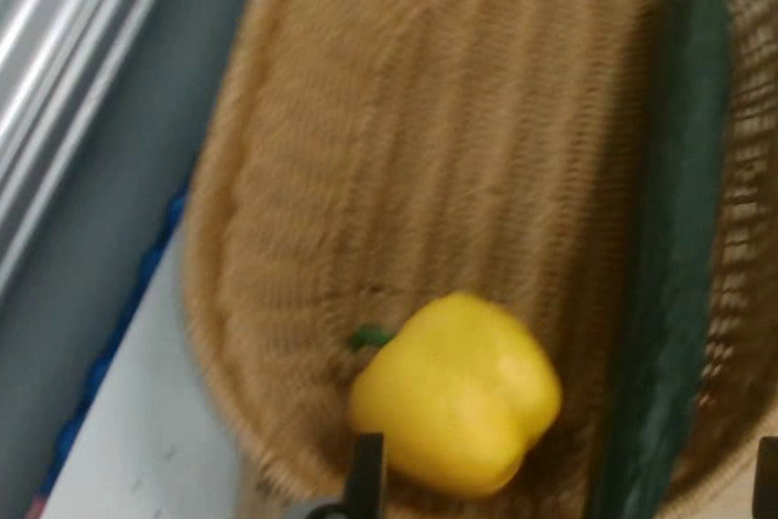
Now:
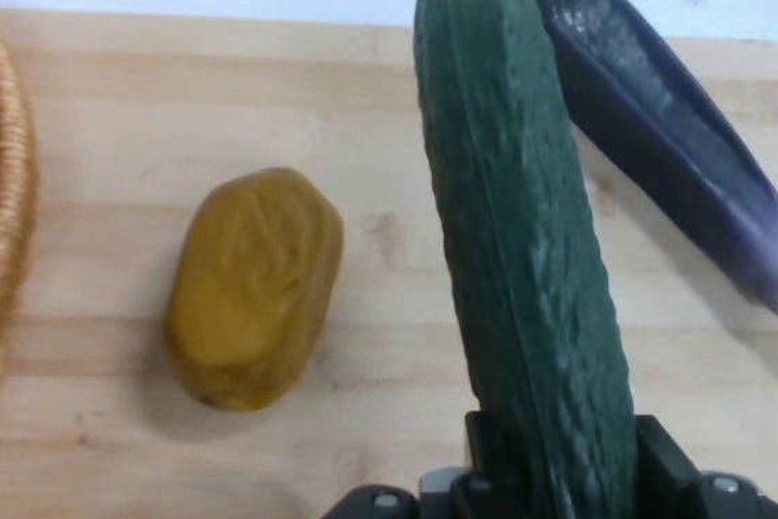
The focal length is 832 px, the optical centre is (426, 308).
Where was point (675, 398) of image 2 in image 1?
out of view
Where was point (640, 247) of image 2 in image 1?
out of view
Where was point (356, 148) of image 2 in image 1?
out of view
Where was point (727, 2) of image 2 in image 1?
out of view
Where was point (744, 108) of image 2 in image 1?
out of view
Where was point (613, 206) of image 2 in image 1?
out of view
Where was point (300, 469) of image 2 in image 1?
out of view
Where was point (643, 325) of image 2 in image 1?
out of view
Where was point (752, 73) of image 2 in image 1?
out of view
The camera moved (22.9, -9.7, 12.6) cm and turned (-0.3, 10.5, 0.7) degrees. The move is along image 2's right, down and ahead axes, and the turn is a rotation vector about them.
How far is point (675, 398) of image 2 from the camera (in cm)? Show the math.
Match in image 1: out of view, so can't triangulate
Depth ≈ 33.7 cm
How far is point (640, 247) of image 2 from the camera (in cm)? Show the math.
Match in image 1: out of view, so can't triangulate
Depth ≈ 35.2 cm
